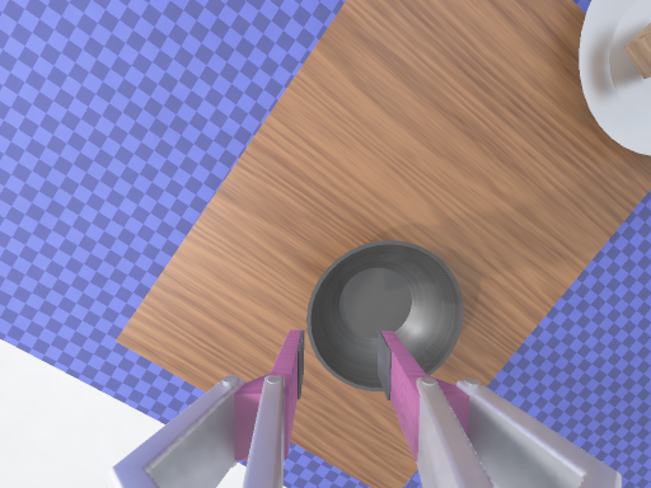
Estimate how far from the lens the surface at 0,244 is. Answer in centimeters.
22.1 cm
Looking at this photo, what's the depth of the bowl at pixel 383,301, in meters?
0.243 m
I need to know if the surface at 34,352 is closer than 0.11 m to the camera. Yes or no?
no
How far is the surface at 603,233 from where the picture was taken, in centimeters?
25.2 cm
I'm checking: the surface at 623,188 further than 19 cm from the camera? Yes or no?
yes
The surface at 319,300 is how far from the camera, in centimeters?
21.9 cm
